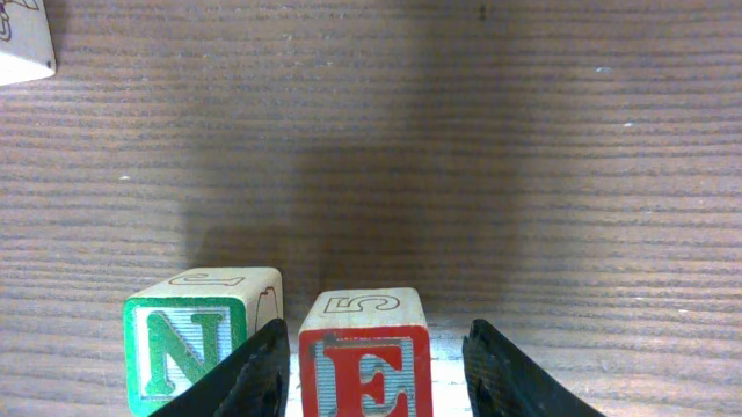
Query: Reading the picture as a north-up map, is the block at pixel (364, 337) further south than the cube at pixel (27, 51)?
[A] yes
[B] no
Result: [A] yes
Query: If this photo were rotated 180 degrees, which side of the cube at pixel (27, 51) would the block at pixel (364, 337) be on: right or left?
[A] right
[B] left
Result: [B] left
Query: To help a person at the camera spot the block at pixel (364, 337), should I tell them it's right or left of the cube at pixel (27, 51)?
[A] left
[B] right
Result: [B] right
